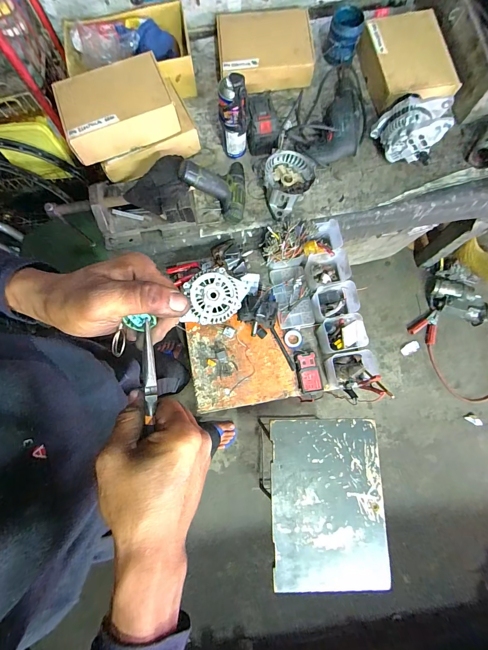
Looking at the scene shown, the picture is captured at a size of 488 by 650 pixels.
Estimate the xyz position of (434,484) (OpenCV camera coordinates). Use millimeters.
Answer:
(815, 681, 1273)

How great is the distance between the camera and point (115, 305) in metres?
0.214

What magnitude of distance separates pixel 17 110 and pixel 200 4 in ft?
2.023

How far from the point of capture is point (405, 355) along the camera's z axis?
4.465ft

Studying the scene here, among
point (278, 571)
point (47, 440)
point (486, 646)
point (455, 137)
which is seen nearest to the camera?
point (47, 440)

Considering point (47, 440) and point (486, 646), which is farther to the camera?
point (486, 646)

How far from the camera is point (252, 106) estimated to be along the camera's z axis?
801mm

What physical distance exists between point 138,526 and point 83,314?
15.0 cm

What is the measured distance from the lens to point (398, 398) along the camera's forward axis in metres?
1.332

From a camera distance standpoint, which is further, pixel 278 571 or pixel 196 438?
pixel 278 571

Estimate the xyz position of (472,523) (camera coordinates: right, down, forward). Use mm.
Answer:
(1056, 918, 1374)

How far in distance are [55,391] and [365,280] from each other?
1.401 metres

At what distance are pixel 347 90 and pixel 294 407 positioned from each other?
113.4 cm

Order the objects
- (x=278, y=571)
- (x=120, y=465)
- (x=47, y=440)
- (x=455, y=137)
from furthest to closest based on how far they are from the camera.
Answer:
1. (x=455, y=137)
2. (x=278, y=571)
3. (x=47, y=440)
4. (x=120, y=465)

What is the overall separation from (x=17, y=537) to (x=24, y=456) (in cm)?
7.1

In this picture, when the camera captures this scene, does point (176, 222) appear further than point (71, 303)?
Yes

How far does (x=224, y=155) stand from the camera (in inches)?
34.99

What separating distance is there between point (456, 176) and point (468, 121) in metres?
0.174

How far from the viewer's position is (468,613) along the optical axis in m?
1.170

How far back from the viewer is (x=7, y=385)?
0.262 metres

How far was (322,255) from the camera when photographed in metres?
0.853

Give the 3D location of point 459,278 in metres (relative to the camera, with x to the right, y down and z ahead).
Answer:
(0.968, -0.210, 1.336)

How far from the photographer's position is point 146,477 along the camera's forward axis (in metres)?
0.206
